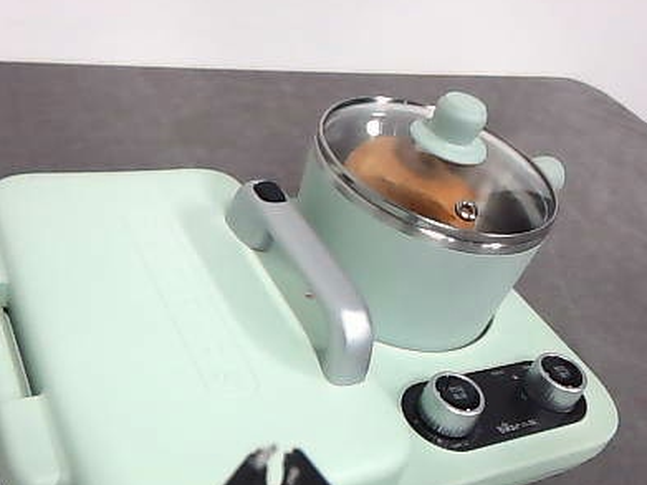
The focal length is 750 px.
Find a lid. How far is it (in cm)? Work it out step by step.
Position in the image: (440, 177)
Endpoints: (319, 130), (555, 196)
Size in pixels = sqrt((555 - 319)^2 + (196 - 130)^2) = 245 px
Real size ≈ 15.4 cm
Distance = focal length * real size / size in pixels = 750 * 15.4 / 245 = 47.1 cm
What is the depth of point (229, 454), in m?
0.330
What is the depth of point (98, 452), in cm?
31.5
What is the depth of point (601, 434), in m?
0.458
